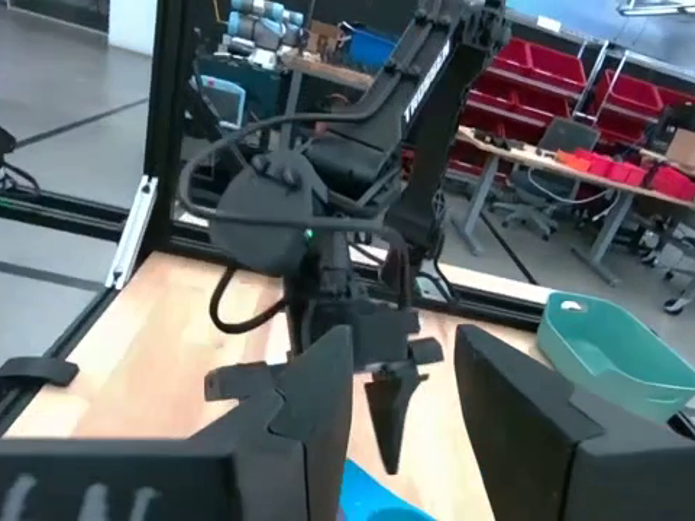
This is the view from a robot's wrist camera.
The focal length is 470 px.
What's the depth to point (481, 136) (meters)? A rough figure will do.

Around 3.33 m.

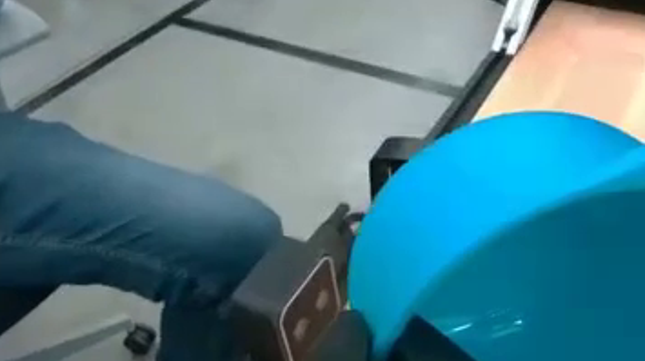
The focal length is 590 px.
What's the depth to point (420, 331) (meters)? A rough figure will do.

Around 0.09 m.

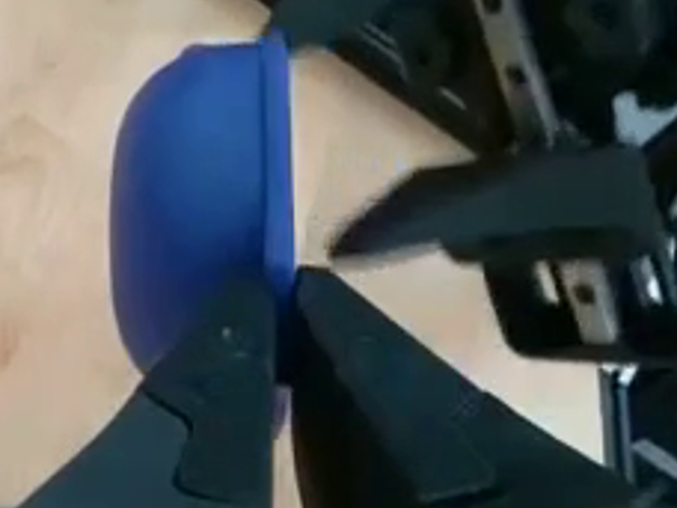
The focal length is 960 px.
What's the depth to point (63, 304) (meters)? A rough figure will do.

Around 0.36 m.

